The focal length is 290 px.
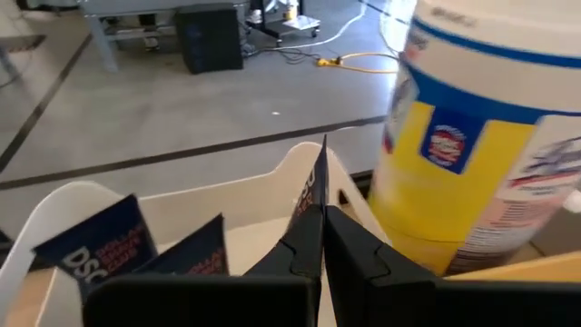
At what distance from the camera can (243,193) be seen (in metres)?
0.248

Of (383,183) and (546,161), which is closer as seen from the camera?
(546,161)

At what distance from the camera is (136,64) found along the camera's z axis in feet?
8.707

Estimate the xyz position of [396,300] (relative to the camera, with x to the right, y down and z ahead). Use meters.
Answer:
(0.016, 0.021, 0.046)

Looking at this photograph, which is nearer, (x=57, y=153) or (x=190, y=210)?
(x=190, y=210)

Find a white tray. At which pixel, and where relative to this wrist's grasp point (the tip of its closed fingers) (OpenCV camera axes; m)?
(182, 211), offset (-0.105, 0.020, 0.143)

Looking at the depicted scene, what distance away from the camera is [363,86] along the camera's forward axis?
2340mm

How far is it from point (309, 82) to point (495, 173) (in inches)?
93.06

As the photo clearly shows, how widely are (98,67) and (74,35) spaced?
3.629 ft

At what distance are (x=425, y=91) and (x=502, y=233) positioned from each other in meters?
0.090

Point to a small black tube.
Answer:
[315,183]

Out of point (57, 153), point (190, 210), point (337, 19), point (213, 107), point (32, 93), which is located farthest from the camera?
point (337, 19)

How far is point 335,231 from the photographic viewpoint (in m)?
0.083

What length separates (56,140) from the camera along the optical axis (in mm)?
1801

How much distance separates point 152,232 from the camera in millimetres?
254

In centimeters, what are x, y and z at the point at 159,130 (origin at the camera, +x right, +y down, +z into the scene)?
(-86.3, -23.1, 188.4)

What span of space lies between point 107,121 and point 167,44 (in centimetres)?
140.5

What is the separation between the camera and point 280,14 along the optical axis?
10.599 ft

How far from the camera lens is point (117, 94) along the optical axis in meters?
2.242
